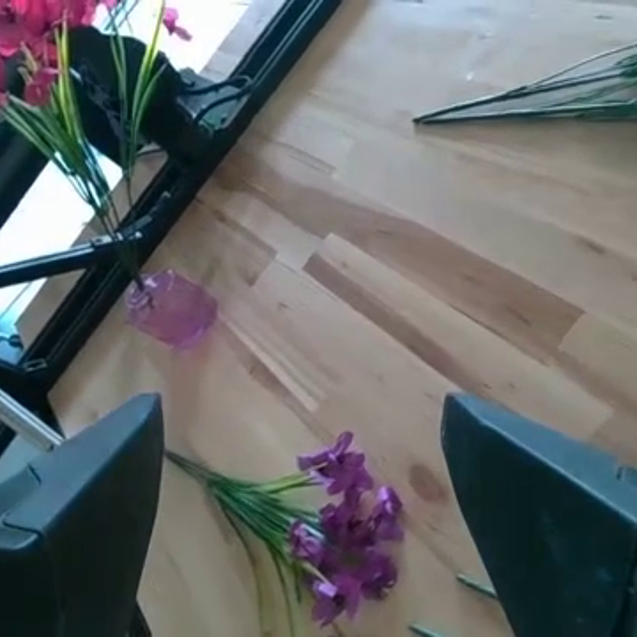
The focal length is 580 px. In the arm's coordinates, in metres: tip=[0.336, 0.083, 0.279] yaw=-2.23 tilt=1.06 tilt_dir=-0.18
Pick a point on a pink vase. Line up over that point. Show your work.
Pink vase: pixel (167, 305)
Where the gripper would land: (626, 567)
Error right in the image ~ -0.306 m
Error up in the image ~ 0.245 m
Image right, in the arm's axes = (cos(yaw), sin(yaw)) = (cos(-2.23), sin(-2.23)) = (-0.612, -0.790)
Image up, in the arm's axes = (-sin(yaw), cos(yaw)) = (0.790, -0.612)
Move = error right * image right + error up * image up = -0.306 * (-0.612, -0.790) + 0.245 * (0.790, -0.612) = (0.381, 0.092) m
New position = tip + move = (0.336, 0.083) + (0.381, 0.092) = (0.717, 0.175) m
Distance to move = sqrt(0.381**2 + 0.092**2) = 0.392 m
Already lined up (within 0.02 m)? 0.392 >= 0.02, so no
